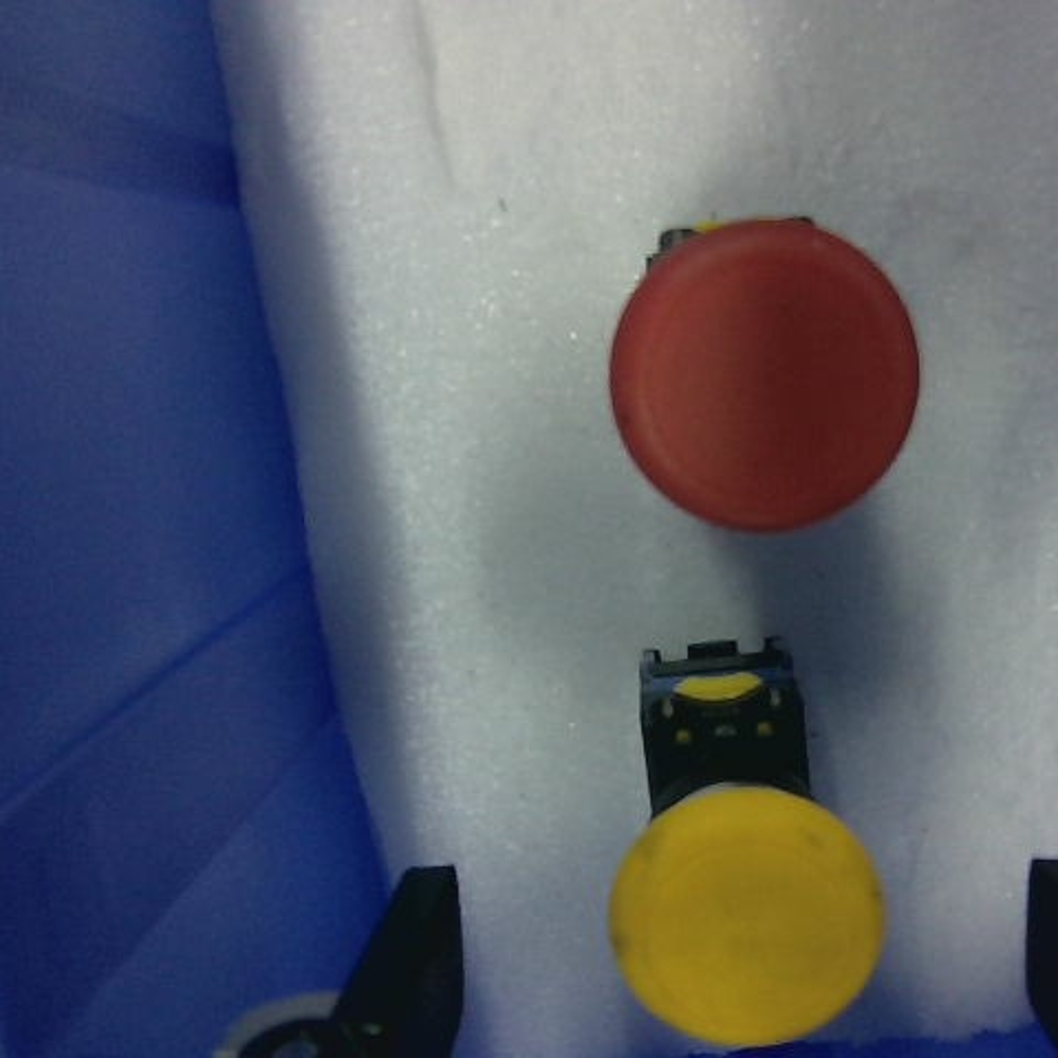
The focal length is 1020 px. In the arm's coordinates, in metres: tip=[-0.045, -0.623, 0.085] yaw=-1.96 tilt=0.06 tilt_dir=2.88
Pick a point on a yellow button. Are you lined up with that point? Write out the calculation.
Yellow button: pixel (743, 915)
Where the gripper would land: (737, 899)
Offset right in the image ≈ -0.001 m
Offset up in the image ≈ 0.009 m
Image right, in the arm's axes = (cos(yaw), sin(yaw)) = (cos(-1.96), sin(-1.96)) = (-0.379, -0.925)
Image up, in the arm's axes = (-sin(yaw), cos(yaw)) = (0.925, -0.379)
Move = offset right × image right + offset up × image up = -0.001 × (-0.379, -0.925) + 0.009 × (0.925, -0.379) = (0.009, -0.002) m
Goal = tip + move = (-0.045, -0.623) + (0.009, -0.002) = (-0.036, -0.625) m
Length of the move = √(0.009² + (-0.002)²) = 0.009 m
Lined up (within 0.02 m)? 0.009 < 0.02, so yes
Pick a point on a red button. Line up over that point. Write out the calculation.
Red button: pixel (761, 402)
Where the gripper would land: (737, 899)
Offset right in the image ≈ 0.002 m
Offset up in the image ≈ 0.077 m
Image right, in the arm's axes = (cos(yaw), sin(yaw)) = (cos(-1.96), sin(-1.96)) = (-0.379, -0.925)
Image up, in the arm's axes = (-sin(yaw), cos(yaw)) = (0.925, -0.379)
Move = offset right × image right + offset up × image up = 0.002 × (-0.379, -0.925) + 0.077 × (0.925, -0.379) = (0.070, -0.031) m
Goal = tip + move = (-0.045, -0.623) + (0.070, -0.031) = (0.025, -0.654) m
Length of the move = √(0.070² + (-0.031)²) = 0.077 m
Lined up before moving (within 0.02 m)? 0.077 ≥ 0.02, so no
